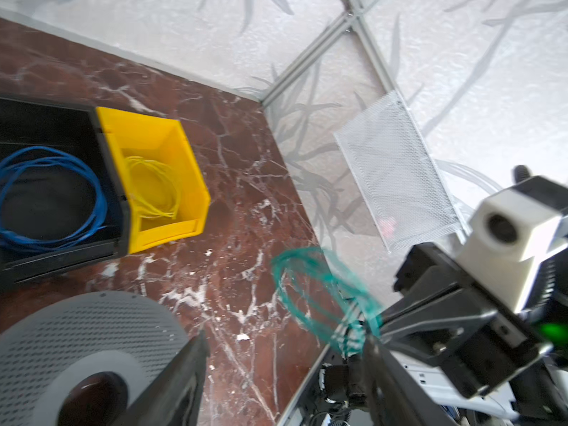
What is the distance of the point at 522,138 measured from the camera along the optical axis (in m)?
0.546

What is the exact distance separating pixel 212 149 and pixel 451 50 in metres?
0.628

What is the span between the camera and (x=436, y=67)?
1.997 ft

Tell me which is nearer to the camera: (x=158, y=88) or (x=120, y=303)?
(x=120, y=303)

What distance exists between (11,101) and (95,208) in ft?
0.412

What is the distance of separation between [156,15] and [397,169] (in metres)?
0.651

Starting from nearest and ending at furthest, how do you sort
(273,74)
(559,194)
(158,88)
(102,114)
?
1. (559,194)
2. (102,114)
3. (158,88)
4. (273,74)

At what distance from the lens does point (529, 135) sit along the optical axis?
21.25 inches

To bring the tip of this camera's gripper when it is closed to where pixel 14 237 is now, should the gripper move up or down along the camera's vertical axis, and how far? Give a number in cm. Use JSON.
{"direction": "up", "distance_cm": 2.6}

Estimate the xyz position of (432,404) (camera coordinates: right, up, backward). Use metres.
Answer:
(0.038, -0.046, -0.062)

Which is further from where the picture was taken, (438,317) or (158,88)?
(158,88)

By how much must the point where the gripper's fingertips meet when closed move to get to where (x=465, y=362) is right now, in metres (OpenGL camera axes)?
(0.142, -0.058, -0.092)

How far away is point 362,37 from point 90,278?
79.0cm

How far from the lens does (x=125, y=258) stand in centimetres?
34.4

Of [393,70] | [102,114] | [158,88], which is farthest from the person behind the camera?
[393,70]

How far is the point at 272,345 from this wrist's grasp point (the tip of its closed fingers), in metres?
0.442

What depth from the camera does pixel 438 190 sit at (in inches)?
24.34

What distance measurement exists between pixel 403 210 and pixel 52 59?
78.5cm

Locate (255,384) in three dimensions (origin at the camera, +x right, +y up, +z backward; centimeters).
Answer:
(-5.1, -28.5, -42.6)

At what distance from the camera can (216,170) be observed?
546 mm

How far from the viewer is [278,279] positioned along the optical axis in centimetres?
56.6

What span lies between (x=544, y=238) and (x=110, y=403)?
40.2 centimetres

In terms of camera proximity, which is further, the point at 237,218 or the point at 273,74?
the point at 273,74

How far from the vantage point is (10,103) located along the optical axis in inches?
9.87

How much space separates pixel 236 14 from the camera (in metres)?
0.542

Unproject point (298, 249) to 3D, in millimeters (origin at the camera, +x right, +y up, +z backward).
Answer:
(39, -96, -676)

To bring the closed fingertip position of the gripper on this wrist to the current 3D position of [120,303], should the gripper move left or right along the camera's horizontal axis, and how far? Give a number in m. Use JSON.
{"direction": "left", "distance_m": 0.180}
